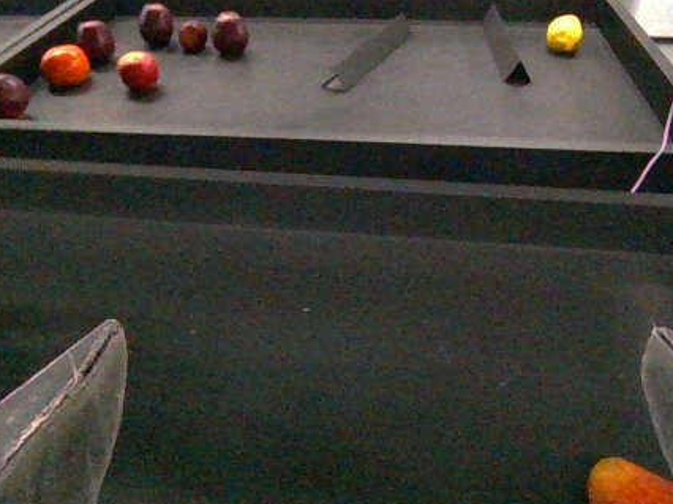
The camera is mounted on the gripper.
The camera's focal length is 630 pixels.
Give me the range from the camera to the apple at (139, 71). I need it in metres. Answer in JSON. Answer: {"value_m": 1.161}
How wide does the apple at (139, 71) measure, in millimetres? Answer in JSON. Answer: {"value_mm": 72}
